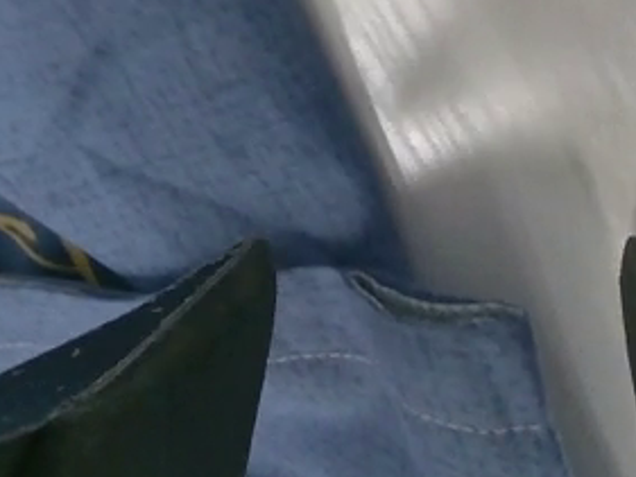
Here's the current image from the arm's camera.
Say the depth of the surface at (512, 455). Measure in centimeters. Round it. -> 19 centimeters.
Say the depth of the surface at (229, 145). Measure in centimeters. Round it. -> 17 centimeters.
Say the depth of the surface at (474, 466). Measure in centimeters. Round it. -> 19 centimeters.
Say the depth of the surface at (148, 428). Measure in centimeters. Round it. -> 10 centimeters.
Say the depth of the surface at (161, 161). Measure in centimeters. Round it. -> 18 centimeters.
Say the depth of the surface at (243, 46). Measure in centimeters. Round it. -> 16 centimeters.
